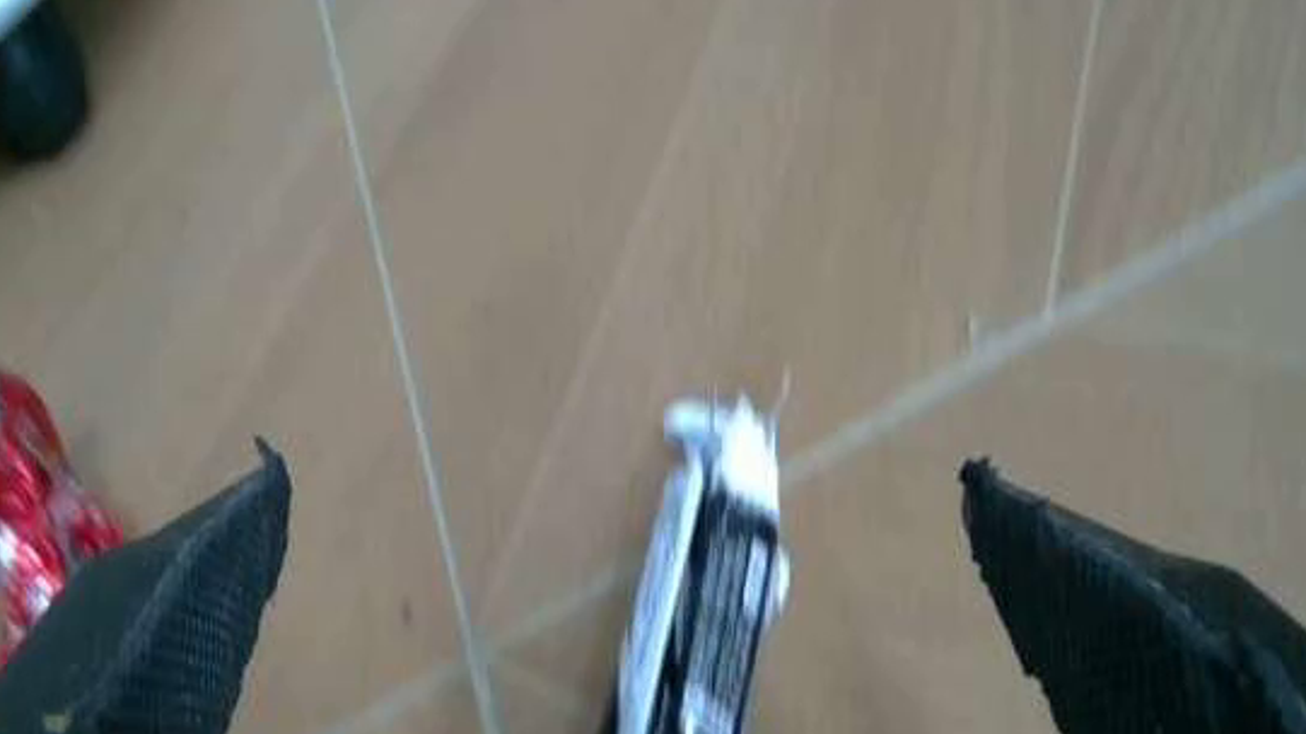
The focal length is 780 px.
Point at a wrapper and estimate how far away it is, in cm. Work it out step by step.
Position in the image: (681, 713)
Opposite edges: (614, 690), (744, 720)
Size in pixels = √((744 − 614)² + (720 − 690)²) = 133 px
Real size ≈ 3.6 cm
Distance from the camera = focal length × real size / size in pixels = 780 × 3.6 / 133 = 21.1 cm
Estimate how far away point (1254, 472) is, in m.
0.21
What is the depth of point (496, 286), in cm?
31.9
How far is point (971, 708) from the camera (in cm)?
20.7
